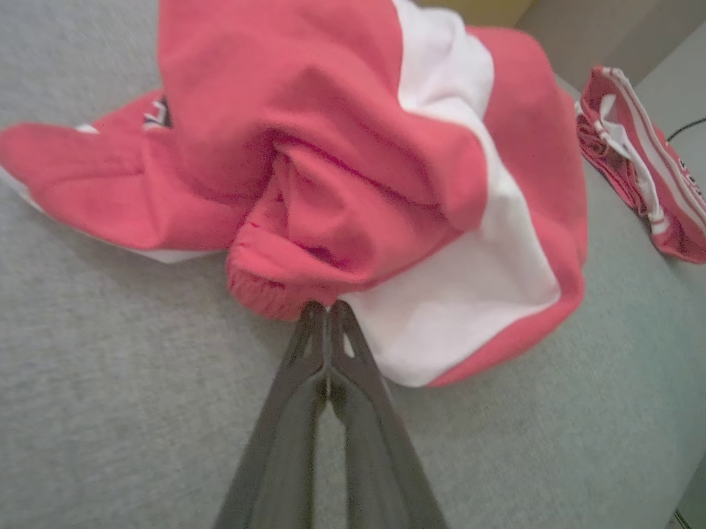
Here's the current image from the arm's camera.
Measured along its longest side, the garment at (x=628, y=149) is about seventeen centimetres.
